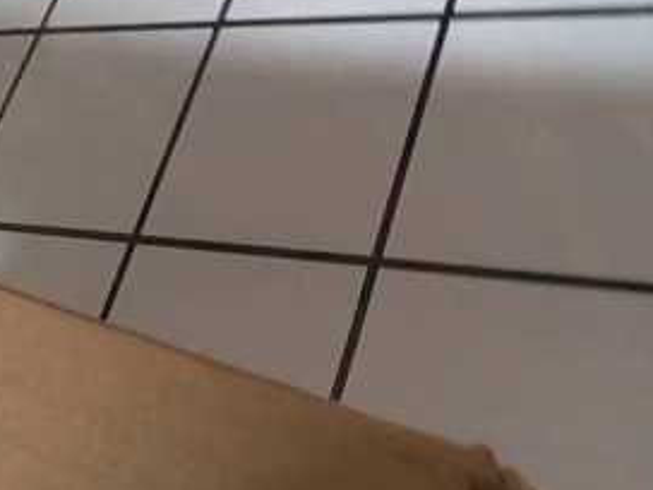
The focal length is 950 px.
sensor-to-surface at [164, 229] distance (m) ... 0.35
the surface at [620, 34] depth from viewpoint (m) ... 0.31
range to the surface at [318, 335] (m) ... 0.30
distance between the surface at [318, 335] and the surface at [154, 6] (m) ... 0.19
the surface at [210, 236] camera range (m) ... 0.34
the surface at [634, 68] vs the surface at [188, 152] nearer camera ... surface at [634, 68]
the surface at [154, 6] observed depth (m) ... 0.42
